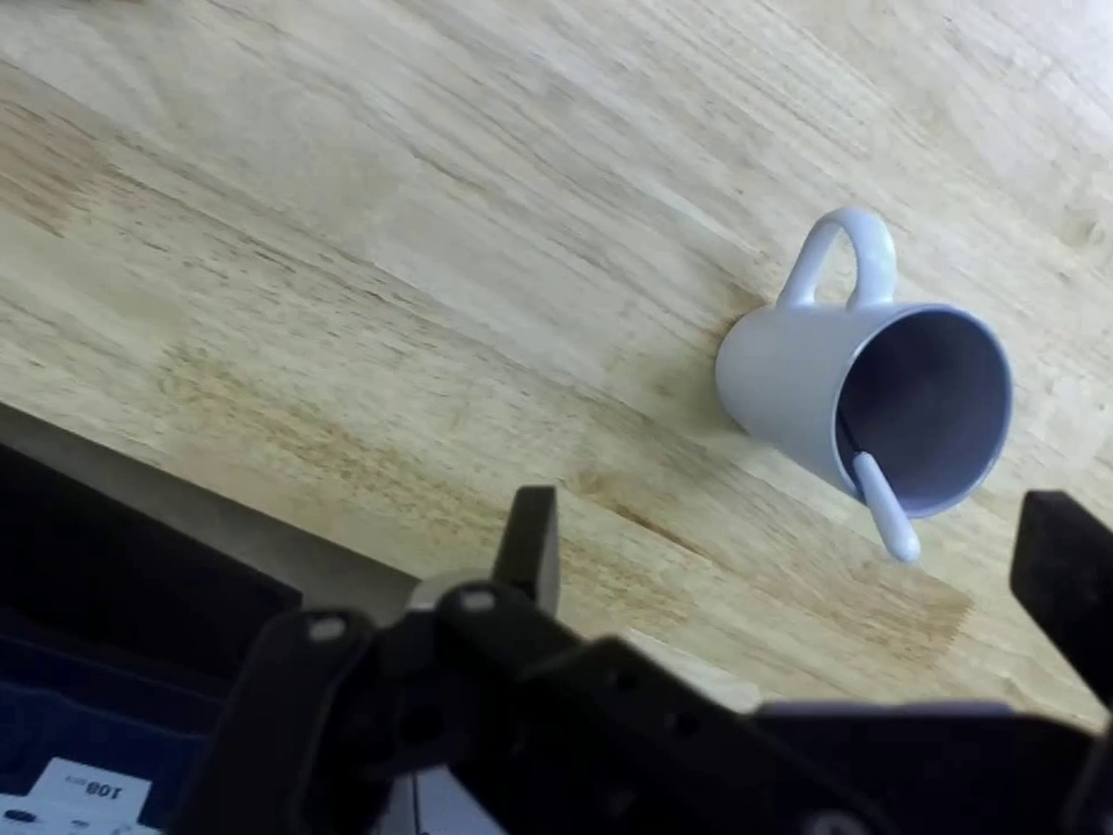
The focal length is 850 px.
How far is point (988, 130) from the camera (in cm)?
45.9
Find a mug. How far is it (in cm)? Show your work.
Location: (913, 436)
Edges: (779, 297), (987, 471)
Size in the image = √((987 - 779)² + (471 - 297)²) = 271 px
Real size ≈ 12.0 cm
Distance from the camera = focal length × real size / size in the image = 850 × 12.0 / 271 = 37.6 cm
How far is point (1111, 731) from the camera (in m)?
0.084
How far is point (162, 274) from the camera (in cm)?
35.3
